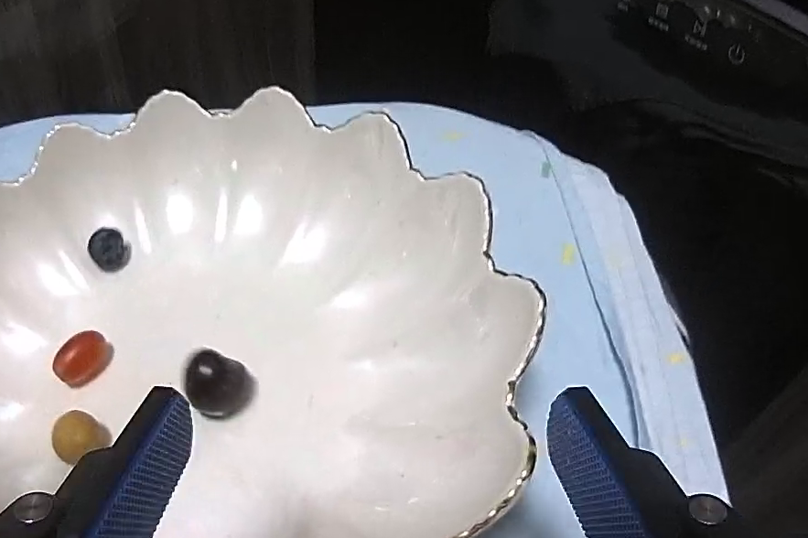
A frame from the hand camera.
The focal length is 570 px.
If I want a cropped picture showing the black dishwasher without the dark cherry at (216, 384), should I cut from the left or right side? Left.
If the image's left-right axis were reversed, which side of the dark cherry at (216, 384) would the black dishwasher be on: right or left? Left.
